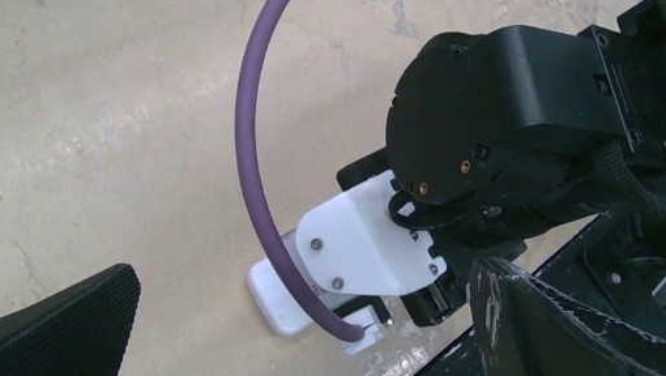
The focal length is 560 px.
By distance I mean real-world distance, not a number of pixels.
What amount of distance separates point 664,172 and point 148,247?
0.30m

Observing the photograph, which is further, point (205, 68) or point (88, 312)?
point (205, 68)

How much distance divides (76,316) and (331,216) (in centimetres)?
14.8

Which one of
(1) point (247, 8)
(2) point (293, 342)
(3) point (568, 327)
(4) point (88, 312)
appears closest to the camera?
(3) point (568, 327)

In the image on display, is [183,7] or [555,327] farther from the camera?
[183,7]

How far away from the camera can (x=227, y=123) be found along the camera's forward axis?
0.42 meters

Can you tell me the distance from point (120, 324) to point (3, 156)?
0.27 meters

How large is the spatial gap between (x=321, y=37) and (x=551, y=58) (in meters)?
0.32

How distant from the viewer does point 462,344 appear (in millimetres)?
434

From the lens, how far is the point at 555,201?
0.23m

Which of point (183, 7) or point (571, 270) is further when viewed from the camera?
point (571, 270)

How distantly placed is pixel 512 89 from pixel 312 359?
27.3cm

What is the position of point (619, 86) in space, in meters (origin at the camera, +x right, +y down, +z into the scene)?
(0.097, -0.034, 0.187)

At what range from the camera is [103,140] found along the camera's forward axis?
38.1cm

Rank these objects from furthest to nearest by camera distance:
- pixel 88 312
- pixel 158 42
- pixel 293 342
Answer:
pixel 158 42 → pixel 293 342 → pixel 88 312

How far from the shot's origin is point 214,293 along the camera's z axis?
1.239 feet

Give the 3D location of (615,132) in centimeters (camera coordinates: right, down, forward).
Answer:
(9.1, -1.8, 17.9)

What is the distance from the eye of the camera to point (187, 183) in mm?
394

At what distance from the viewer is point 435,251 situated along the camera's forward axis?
0.930 ft

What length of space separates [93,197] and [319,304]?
212 millimetres

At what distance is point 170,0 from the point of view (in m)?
0.43

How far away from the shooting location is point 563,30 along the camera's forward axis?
0.61 m

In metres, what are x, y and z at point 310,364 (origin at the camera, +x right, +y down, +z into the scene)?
(-0.016, 0.121, 0.386)
